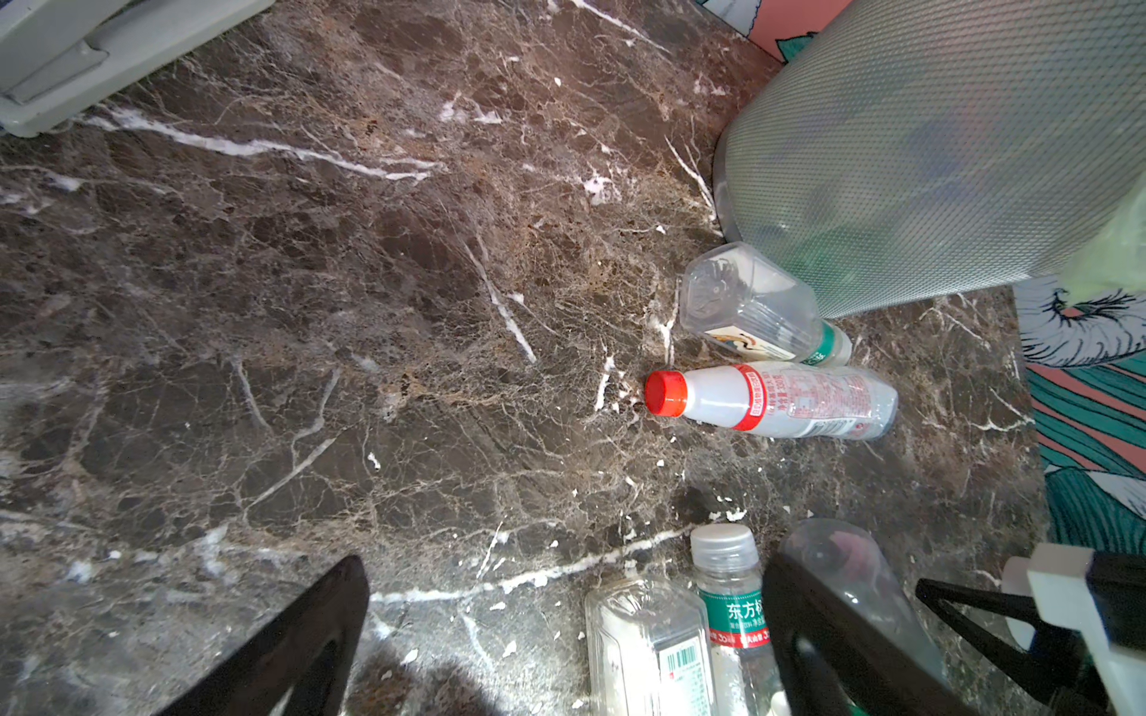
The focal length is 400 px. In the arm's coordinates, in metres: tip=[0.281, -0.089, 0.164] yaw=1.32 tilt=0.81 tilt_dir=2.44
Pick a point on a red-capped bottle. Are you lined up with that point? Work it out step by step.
Red-capped bottle: at (769, 403)
Spot straight below the gripper: (444, 505)
Error right in the picture ≈ 0.209 m
Error up in the picture ≈ 0.058 m
Picture right, in the arm's axes = (cos(yaw), sin(yaw)) = (cos(1.32), sin(1.32)) = (0.248, 0.969)
Picture up, in the arm's axes = (-sin(yaw), cos(yaw)) = (-0.969, 0.248)
Move = error right × picture right + error up × picture up = 0.209 × (0.248, 0.969) + 0.058 × (-0.969, 0.248) = (-0.004, 0.217) m
New position = tip + move = (0.281, -0.089) + (-0.004, 0.217) = (0.277, 0.128) m
Distance to move = √((-0.004)² + 0.217²) = 0.217 m
Lined up (within 0.02 m)? 0.217 ≥ 0.02, so no
